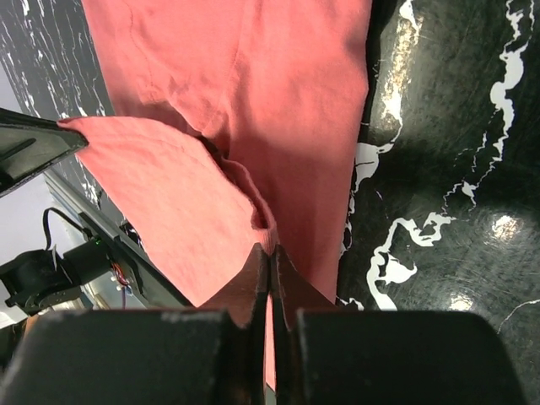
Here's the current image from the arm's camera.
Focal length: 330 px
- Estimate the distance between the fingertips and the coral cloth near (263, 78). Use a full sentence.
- Measured at the fingertips, my distance to the coral cloth near (263, 78) is 3.3 inches.
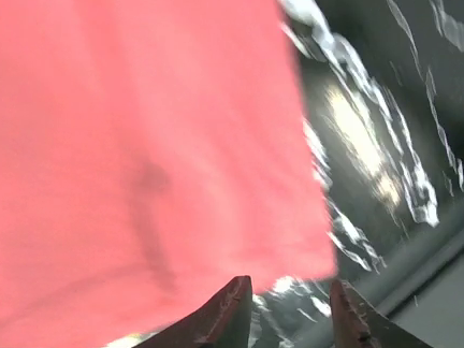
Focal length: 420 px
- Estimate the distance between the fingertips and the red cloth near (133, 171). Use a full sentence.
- Measured at the fingertips, my distance to the red cloth near (133, 171) is 4.6 inches.
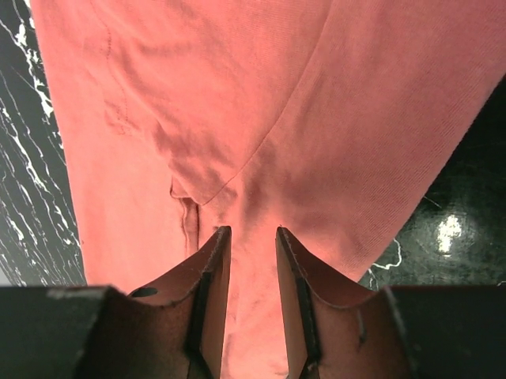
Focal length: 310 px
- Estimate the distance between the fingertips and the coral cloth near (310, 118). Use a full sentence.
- Measured at the fingertips, my distance to the coral cloth near (310, 118) is 2.4 inches.
